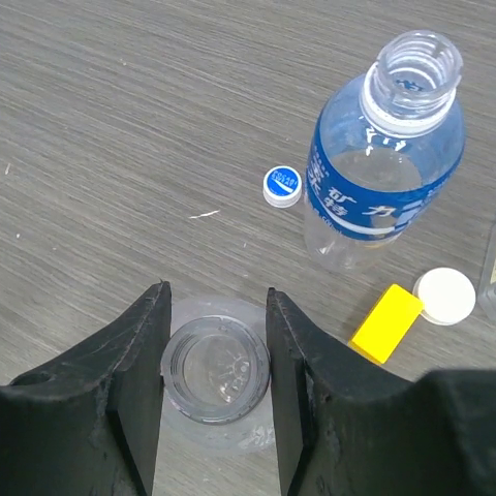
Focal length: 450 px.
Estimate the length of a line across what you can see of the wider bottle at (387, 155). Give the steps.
True span: about 6.0 cm
Endpoints: (330, 99), (431, 198)
Apparent span = sqrt((431 - 330)^2 + (198 - 99)^2) = 141 px
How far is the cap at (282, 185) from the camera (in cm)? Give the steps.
True span: about 3.3 cm
Endpoints: (282, 165), (282, 207)
Apparent span = 207 - 165 = 42 px
Depth = focal length * true span / apparent span = 450 * 3.3 / 42 = 35.4 cm
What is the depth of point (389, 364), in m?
0.312
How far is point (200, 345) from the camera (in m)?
0.144
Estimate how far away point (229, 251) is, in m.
0.351
